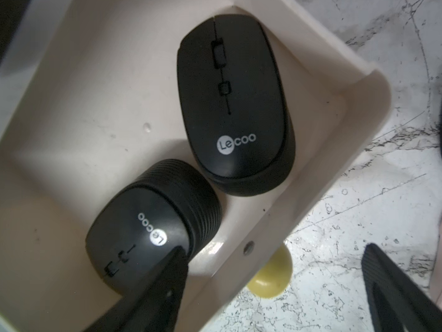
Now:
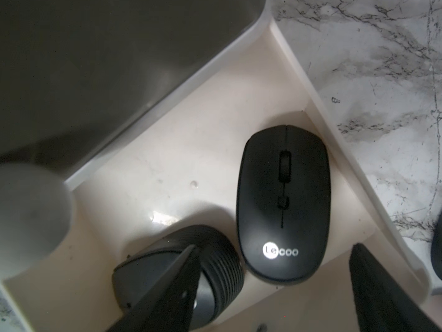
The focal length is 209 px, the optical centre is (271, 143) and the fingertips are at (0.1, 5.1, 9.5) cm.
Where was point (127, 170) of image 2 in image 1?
[79, 137]
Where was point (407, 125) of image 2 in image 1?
[381, 30]
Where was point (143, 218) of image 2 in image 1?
[108, 183]
